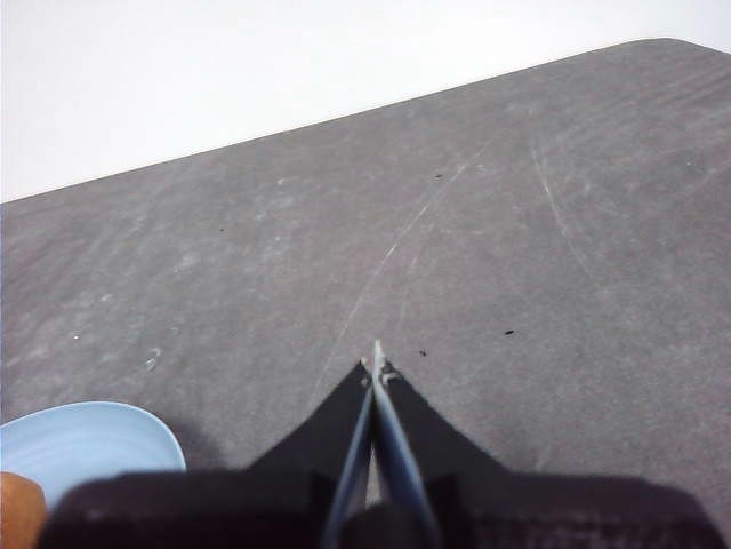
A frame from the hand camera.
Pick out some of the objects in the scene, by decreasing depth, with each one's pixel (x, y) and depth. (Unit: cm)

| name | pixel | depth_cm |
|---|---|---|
| light blue plate | [59, 448] | 29.9 |
| orange round food | [23, 512] | 22.3 |

